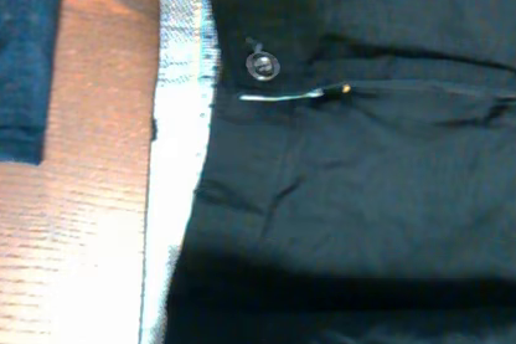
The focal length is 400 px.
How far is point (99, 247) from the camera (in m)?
0.215
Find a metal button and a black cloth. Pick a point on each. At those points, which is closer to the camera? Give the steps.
Metal button: pixel (263, 65), depth ≈ 20.2 cm
Black cloth: pixel (408, 246), depth ≈ 23.8 cm
Compare the depths: 20.2 < 23.8
Closer: metal button
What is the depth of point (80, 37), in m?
0.192
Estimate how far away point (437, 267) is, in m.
0.244
